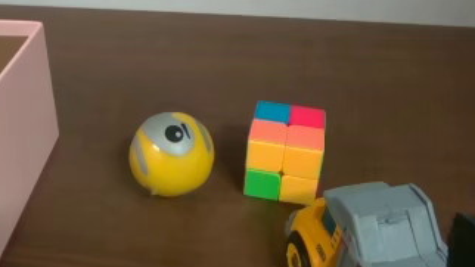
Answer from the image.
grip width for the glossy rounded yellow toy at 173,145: 2.2 inches
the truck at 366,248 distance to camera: 8.5 inches
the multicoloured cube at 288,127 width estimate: 1.9 inches
